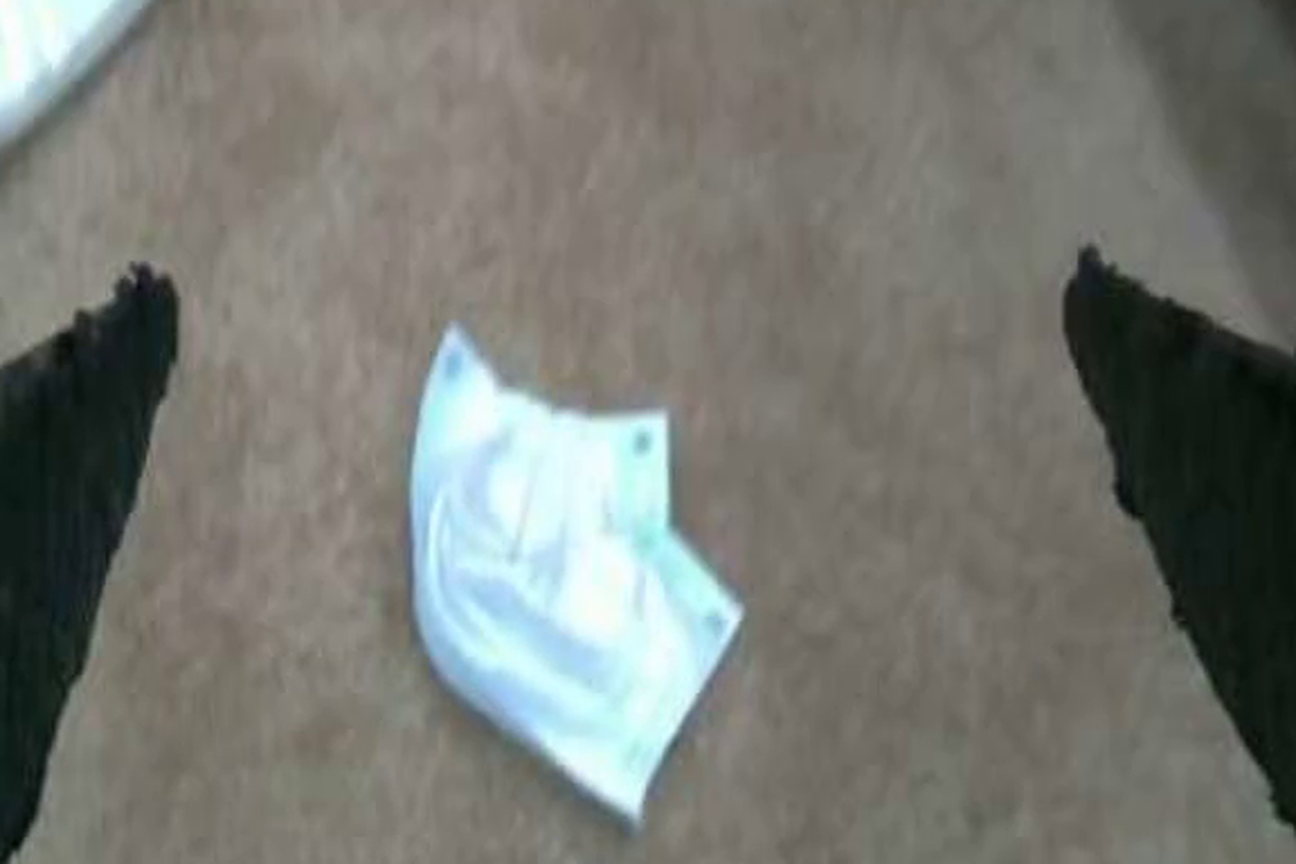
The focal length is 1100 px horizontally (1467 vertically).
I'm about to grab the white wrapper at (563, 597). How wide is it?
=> Roughly 4.3 inches.
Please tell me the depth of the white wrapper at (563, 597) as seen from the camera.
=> Roughly 14.0 inches.
